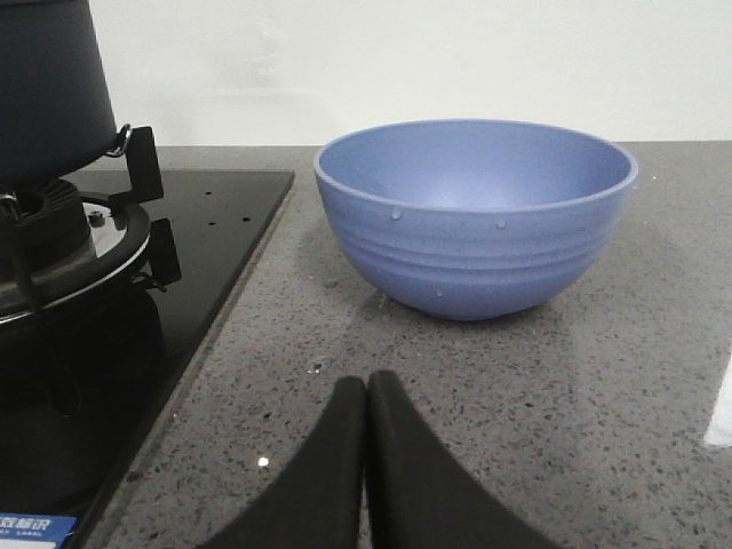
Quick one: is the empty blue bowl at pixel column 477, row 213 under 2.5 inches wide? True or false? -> false
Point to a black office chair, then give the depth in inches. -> not in this picture
